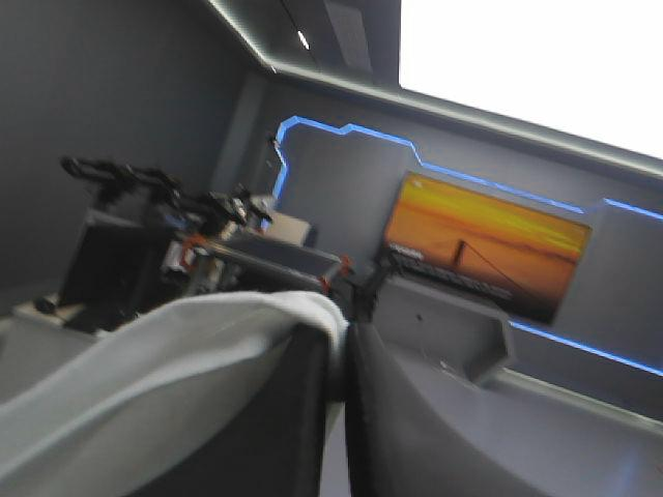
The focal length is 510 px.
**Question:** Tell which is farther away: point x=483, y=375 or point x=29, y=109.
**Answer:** Point x=483, y=375

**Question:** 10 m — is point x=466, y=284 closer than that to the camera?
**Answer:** Yes

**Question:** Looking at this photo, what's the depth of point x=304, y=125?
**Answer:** Around 4.85 m

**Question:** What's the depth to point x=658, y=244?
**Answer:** Around 4.32 m

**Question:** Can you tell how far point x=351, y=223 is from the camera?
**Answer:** Around 4.73 m

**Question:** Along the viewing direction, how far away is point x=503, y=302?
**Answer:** Around 4.49 m

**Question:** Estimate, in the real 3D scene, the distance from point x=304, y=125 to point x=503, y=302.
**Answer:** Around 2.42 m

